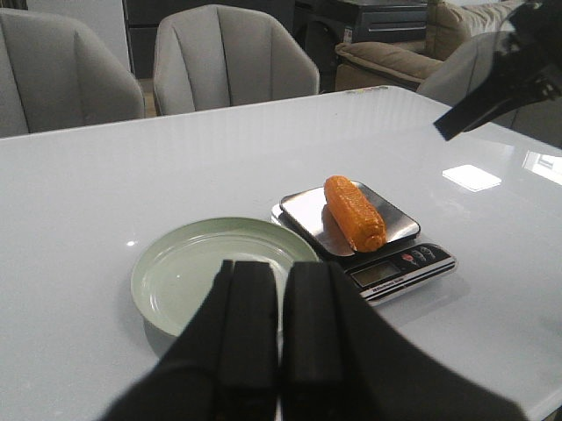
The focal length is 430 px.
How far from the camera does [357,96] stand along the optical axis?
1.095m

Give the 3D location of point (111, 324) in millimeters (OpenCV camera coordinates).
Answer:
(-166, 129, 422)

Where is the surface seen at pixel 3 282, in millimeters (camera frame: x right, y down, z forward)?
(-299, 99, 467)

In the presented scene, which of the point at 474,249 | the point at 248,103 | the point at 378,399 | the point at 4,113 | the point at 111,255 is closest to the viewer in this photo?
the point at 378,399

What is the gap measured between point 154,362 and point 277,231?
0.206 metres

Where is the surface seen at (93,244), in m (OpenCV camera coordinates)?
(-0.230, 0.065, 0.529)

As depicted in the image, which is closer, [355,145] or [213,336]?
[213,336]

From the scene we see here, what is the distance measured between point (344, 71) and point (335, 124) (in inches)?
47.32

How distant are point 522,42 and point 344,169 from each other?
16.40 inches

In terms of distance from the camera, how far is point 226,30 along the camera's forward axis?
4.093 ft

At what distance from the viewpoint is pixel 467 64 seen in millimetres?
1104

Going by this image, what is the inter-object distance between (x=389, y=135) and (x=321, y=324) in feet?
2.708

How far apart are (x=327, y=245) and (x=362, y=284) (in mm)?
60

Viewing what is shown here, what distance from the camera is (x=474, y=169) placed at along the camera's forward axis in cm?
75.7

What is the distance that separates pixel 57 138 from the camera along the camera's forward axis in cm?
79.3

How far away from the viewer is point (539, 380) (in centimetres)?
39.1

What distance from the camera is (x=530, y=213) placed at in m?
0.638

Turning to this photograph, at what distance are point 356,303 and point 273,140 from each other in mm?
746

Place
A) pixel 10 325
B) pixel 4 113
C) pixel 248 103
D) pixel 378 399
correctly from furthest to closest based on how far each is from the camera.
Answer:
pixel 248 103
pixel 4 113
pixel 10 325
pixel 378 399

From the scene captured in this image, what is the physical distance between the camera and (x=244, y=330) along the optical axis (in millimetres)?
84

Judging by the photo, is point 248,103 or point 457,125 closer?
point 457,125

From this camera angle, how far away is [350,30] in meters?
2.077

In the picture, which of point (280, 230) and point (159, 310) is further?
point (280, 230)
